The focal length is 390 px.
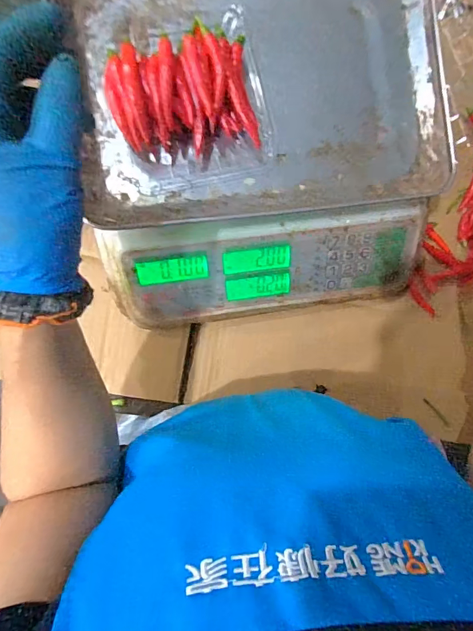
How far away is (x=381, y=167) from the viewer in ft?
1.173

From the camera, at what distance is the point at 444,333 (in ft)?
1.506

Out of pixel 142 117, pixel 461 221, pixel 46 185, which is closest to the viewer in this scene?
pixel 46 185

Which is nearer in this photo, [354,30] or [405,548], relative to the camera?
[405,548]

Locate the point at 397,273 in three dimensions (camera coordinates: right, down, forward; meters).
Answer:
(0.182, -0.045, 0.429)

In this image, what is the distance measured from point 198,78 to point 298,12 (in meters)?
0.128

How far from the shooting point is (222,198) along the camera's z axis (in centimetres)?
35.0

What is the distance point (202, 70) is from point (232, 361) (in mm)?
279

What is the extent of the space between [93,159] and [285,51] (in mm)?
193

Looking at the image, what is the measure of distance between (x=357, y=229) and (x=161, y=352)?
0.248 meters

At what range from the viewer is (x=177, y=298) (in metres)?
0.410

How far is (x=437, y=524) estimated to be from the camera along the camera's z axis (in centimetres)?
18.7

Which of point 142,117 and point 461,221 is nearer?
point 142,117

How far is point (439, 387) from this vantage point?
45.3 cm

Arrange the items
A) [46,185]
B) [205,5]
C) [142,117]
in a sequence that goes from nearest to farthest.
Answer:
[46,185] → [142,117] → [205,5]

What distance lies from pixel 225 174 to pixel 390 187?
0.149m

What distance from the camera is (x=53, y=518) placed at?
0.886ft

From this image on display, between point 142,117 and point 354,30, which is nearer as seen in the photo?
point 142,117

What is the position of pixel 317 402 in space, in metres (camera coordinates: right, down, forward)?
(0.073, 0.079, 0.338)

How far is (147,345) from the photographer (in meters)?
0.443

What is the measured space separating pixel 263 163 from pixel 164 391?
26.0cm

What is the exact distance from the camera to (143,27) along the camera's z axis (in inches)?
14.01

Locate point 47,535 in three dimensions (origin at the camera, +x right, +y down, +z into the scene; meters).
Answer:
(-0.128, 0.151, 0.262)
